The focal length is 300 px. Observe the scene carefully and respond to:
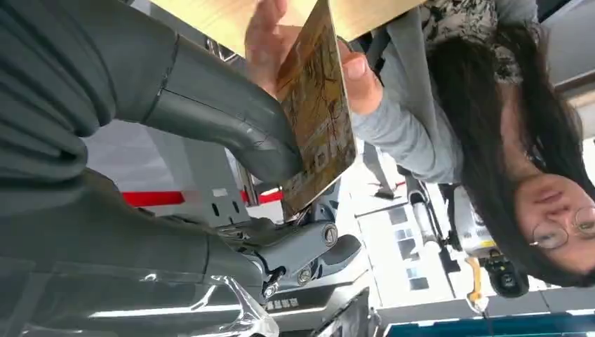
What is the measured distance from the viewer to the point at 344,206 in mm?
5838

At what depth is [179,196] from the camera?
42.74 inches

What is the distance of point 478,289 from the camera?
1.536m

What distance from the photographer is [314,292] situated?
4964 millimetres

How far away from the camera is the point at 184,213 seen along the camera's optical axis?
3.590 ft

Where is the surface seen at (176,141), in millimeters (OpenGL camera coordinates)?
(-440, 106, -1097)

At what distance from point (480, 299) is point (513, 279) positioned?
0.709 feet

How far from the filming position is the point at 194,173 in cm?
106.8

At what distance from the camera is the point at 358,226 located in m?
5.735

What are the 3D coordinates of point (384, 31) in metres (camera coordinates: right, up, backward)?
(0.220, 0.354, -0.766)

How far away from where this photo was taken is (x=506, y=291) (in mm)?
1602

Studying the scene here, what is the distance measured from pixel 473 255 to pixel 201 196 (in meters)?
1.387

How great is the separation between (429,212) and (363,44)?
125.8 centimetres

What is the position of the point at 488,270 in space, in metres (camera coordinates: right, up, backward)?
(1.033, -0.542, -1.630)

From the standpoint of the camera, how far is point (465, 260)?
1.584 m
